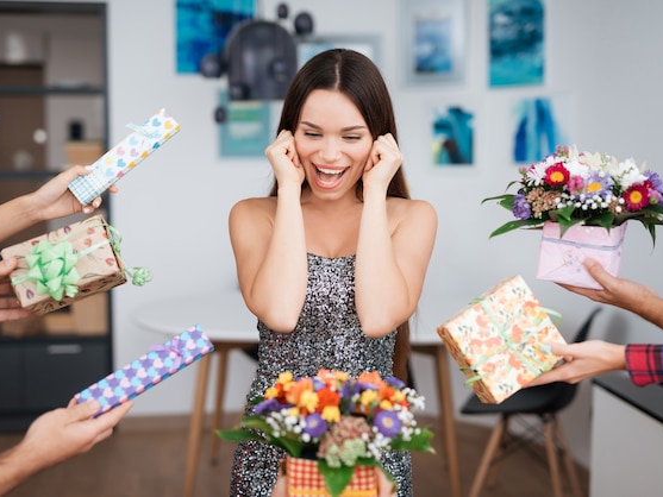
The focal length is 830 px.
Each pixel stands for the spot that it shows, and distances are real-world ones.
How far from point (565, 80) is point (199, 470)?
283cm

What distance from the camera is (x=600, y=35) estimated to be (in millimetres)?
4130

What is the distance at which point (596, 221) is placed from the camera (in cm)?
181

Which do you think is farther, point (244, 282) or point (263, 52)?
point (263, 52)

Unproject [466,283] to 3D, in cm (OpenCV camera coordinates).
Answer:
(78, 20, 484)

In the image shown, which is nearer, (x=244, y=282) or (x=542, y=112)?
(x=244, y=282)

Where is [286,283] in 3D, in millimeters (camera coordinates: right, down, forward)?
(-96, 74, 1749)

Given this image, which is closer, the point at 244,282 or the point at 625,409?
the point at 244,282

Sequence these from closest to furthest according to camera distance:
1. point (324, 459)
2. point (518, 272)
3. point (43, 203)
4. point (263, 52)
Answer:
point (324, 459) → point (43, 203) → point (263, 52) → point (518, 272)

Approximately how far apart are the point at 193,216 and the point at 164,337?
0.74m

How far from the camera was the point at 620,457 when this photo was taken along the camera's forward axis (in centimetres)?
284

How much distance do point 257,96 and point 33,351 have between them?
2.19m

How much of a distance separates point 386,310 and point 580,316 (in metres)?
2.74

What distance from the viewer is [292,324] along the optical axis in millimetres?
1746

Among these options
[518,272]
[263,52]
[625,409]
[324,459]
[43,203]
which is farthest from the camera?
[518,272]

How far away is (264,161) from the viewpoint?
16.4ft

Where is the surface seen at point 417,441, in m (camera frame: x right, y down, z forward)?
(0.14, 0.31, 1.33)

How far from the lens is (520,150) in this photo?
4.57 m

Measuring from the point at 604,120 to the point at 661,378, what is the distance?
280 centimetres

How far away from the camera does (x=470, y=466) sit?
4356 millimetres

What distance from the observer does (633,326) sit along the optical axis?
3.69m

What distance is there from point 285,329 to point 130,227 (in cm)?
343

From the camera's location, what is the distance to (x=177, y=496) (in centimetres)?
397
